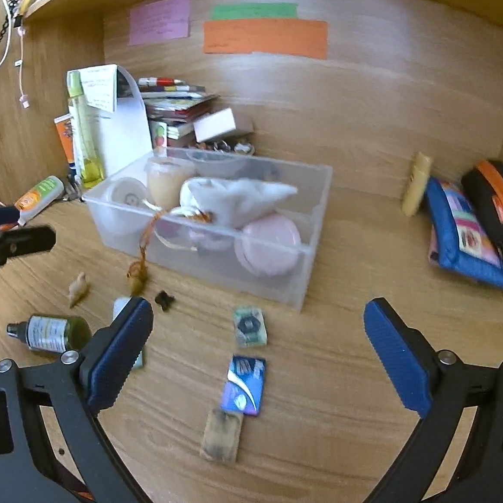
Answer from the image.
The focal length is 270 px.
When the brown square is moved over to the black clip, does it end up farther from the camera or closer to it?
Farther
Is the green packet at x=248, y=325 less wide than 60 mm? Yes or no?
Yes
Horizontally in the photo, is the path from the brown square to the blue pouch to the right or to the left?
Right
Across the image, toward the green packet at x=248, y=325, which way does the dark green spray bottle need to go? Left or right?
Right
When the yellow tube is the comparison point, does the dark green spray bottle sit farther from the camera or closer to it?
Closer
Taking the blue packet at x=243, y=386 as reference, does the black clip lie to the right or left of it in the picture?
Left
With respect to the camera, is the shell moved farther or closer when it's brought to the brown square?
Closer
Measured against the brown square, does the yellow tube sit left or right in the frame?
Right
